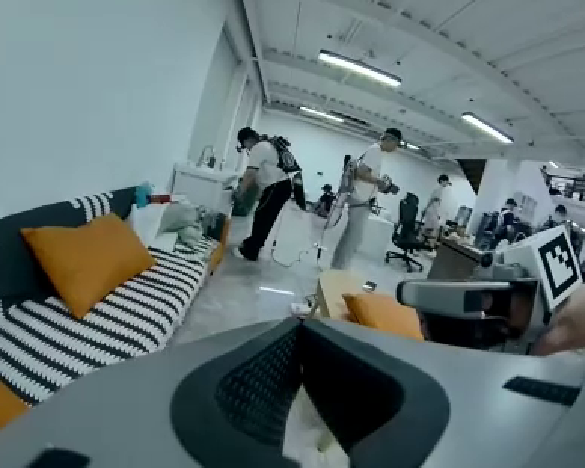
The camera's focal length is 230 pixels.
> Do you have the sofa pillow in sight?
yes
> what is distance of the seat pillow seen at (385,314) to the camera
The seat pillow seen at (385,314) sits about 94 cm away.
